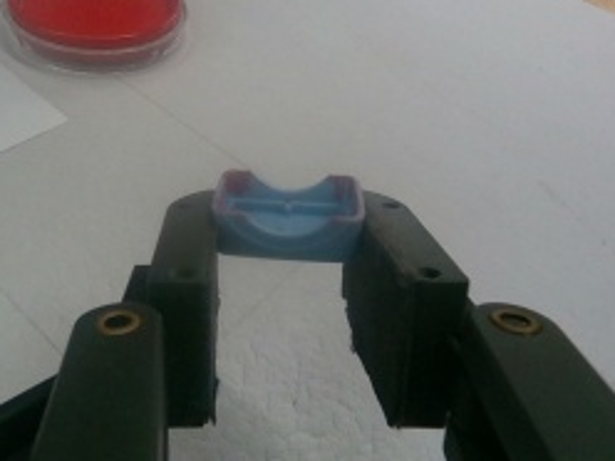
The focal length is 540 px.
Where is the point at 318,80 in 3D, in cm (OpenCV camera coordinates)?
(0.4, -6.8, 24.4)

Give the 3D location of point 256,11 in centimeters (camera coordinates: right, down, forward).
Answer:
(-2.7, -11.4, 27.4)

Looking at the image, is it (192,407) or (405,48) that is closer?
(192,407)

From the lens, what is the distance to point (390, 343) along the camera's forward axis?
74mm

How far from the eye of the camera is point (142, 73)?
0.717ft

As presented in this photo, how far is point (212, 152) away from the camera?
0.646ft

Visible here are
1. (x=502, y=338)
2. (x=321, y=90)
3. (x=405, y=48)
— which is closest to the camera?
(x=502, y=338)

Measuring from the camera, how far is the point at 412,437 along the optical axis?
14.5 centimetres

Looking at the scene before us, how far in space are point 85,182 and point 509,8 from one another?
0.283 metres

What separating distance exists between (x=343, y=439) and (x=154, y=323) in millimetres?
95

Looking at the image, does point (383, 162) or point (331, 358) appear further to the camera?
point (383, 162)

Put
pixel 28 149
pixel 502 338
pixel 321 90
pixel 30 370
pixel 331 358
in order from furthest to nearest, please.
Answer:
pixel 321 90 → pixel 28 149 → pixel 331 358 → pixel 30 370 → pixel 502 338

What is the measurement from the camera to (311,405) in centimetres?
14.3

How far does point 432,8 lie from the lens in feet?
1.043

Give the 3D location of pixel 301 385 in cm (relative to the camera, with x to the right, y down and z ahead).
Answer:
(-0.2, 4.1, 14.6)

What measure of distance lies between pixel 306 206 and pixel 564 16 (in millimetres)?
332

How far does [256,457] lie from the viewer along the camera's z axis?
0.430 ft

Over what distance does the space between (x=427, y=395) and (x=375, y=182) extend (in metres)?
0.142

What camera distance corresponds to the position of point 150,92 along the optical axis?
0.212 metres

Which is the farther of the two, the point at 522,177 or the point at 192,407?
the point at 522,177

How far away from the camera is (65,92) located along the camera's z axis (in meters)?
0.200

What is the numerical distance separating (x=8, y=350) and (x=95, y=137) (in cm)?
8.6
